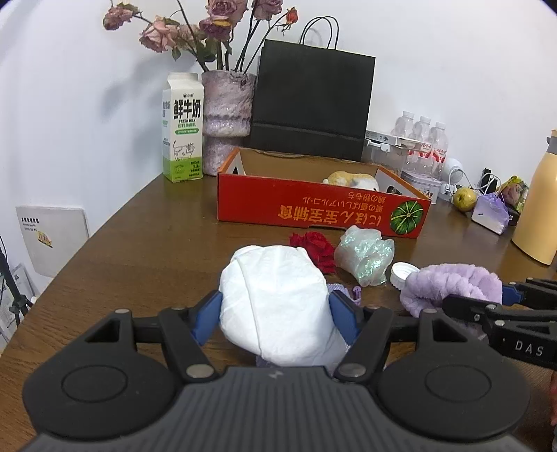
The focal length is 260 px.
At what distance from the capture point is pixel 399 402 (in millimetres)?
45

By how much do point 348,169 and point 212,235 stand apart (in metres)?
0.36

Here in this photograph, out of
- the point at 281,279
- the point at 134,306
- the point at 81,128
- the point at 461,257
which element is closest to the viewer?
the point at 281,279

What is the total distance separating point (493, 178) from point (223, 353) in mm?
937

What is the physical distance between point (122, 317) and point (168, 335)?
0.080 feet

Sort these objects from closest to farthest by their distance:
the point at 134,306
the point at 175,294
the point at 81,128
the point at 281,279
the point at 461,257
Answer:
the point at 281,279, the point at 134,306, the point at 175,294, the point at 461,257, the point at 81,128

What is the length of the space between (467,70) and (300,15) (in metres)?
0.56

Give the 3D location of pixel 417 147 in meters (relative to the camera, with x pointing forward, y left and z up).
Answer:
(0.544, -0.345, 0.205)

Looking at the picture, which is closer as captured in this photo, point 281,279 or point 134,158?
point 281,279

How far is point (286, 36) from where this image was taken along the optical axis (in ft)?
1.72

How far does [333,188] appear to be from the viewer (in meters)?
0.35

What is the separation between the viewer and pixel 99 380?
0.05 metres

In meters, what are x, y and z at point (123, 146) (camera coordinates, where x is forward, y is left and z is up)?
(0.623, 0.438, 0.244)

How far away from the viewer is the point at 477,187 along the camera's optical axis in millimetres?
721

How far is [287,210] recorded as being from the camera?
361 mm

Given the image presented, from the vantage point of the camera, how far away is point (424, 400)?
43 mm

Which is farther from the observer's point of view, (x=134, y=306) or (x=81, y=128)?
(x=81, y=128)

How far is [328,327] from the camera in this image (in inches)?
5.36

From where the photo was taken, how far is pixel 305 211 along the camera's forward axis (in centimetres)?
36.2

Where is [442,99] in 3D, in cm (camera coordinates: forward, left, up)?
(59.9, -50.9, 40.6)

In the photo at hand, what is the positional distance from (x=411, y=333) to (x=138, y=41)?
31.92 inches

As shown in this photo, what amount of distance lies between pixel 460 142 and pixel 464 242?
1.553 feet

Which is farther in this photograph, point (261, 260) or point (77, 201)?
point (77, 201)
